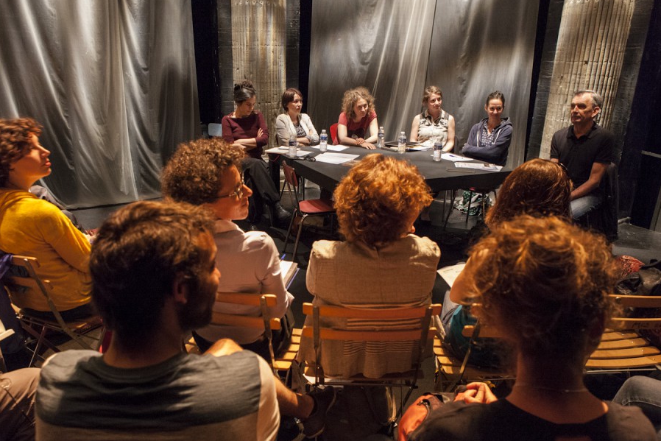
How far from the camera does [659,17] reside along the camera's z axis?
4398 mm

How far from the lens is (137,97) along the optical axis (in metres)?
5.21

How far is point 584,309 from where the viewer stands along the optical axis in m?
0.94

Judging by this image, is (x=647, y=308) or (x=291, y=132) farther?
(x=291, y=132)

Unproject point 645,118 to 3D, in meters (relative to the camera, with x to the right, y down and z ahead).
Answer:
(3.05, -0.98, 4.67)

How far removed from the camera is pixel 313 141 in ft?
17.1

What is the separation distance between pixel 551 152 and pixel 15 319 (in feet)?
13.2

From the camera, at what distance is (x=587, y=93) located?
3.75 meters

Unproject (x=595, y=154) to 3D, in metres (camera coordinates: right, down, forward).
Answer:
(2.07, -0.51, 3.74)

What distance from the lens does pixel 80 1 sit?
4.55m

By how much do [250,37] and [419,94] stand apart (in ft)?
7.81

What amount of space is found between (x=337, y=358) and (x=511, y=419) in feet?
3.40

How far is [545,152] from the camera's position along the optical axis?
16.3ft

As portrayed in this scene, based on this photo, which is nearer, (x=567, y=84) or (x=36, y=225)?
(x=36, y=225)

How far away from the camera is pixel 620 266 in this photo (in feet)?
7.33

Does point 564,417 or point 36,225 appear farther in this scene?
point 36,225

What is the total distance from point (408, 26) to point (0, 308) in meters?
5.68

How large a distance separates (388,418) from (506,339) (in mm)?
1175

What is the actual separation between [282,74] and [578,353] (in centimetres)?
543

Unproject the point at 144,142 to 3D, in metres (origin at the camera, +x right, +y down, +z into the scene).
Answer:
(-2.17, -0.91, 5.40)

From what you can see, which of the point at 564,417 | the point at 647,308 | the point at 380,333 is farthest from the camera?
the point at 647,308

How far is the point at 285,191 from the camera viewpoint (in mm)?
6045

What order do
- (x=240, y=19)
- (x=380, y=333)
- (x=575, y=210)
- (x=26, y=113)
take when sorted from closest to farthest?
(x=380, y=333)
(x=575, y=210)
(x=26, y=113)
(x=240, y=19)
